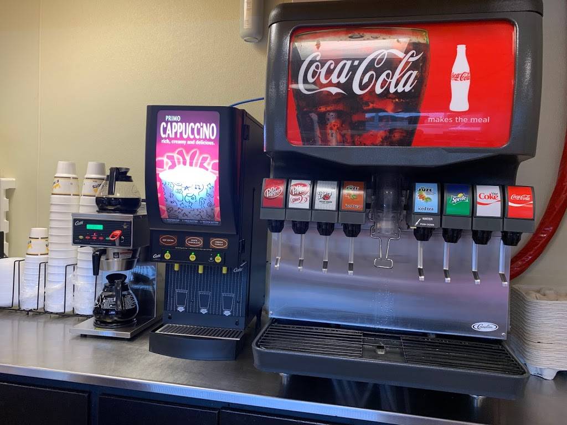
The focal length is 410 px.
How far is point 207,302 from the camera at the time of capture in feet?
4.53

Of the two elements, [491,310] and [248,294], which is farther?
[248,294]

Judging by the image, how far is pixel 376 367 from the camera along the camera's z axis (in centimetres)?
97

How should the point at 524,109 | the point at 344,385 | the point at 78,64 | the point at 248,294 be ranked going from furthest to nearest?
the point at 78,64
the point at 248,294
the point at 344,385
the point at 524,109

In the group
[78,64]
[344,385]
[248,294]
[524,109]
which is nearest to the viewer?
[524,109]

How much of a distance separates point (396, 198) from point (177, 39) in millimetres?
1284

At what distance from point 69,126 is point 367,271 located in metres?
1.58

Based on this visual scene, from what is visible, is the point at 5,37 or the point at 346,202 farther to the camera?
the point at 5,37

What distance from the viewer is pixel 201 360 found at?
126 centimetres

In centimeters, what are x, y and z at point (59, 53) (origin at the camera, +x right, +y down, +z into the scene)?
(-106, -75, 196)

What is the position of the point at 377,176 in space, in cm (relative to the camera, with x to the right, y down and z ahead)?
(26, -10, 113)

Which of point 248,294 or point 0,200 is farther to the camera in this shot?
point 0,200

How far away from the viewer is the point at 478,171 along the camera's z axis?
3.62 ft

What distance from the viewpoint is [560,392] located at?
1.13 metres

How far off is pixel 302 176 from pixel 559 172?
94cm

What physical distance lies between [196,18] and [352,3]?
3.40 feet

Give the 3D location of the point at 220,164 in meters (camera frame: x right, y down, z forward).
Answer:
(-0.18, -0.14, 1.20)

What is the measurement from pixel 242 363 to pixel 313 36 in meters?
0.94

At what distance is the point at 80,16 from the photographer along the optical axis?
192 cm

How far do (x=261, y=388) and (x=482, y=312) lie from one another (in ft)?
2.09

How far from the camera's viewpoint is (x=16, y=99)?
2021mm

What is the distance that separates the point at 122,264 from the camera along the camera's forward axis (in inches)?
57.7

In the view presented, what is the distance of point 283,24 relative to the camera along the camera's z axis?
1.02 meters
